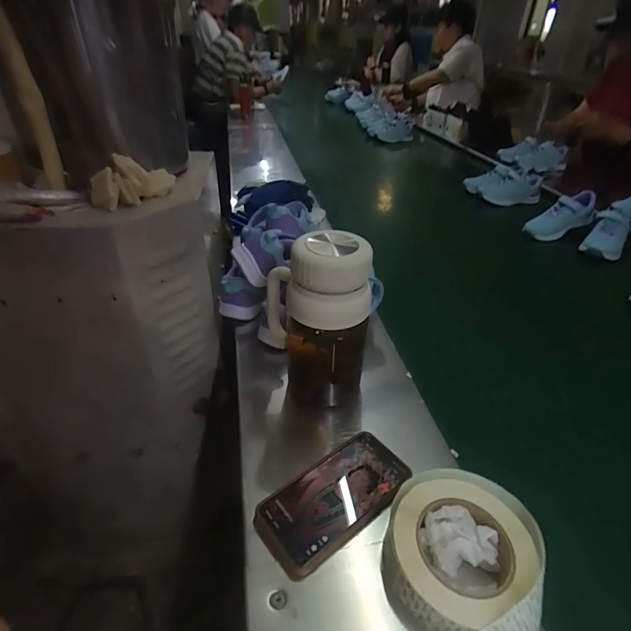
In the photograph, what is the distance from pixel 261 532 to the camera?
1.252 ft

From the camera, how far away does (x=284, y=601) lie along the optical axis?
336 mm

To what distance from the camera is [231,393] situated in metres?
0.85

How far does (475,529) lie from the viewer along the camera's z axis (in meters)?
0.36

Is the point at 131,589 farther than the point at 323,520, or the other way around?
the point at 131,589

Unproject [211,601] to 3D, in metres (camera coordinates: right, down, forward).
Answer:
(-0.249, 0.686, 0.946)

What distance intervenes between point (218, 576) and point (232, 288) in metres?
0.77

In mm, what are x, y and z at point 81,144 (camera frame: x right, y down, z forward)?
(-404, -295, 681)

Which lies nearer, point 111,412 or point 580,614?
point 580,614

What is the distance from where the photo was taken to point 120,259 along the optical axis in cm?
53.1

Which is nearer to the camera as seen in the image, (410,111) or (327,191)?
(327,191)

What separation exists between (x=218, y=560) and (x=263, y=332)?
2.346 ft

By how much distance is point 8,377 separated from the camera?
644mm

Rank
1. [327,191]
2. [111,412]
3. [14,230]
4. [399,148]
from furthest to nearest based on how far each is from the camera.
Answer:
[399,148] → [327,191] → [111,412] → [14,230]

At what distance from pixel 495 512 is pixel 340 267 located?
270mm

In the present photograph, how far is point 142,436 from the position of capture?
76.7 cm

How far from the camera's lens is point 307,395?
515 mm

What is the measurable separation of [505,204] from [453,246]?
305mm

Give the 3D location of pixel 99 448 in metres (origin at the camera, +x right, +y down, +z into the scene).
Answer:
(-0.419, 0.258, 0.767)

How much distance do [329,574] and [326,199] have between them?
1.23m

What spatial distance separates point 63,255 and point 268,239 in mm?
273

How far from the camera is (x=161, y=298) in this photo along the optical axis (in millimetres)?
623

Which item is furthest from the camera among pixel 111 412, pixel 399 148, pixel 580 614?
pixel 399 148
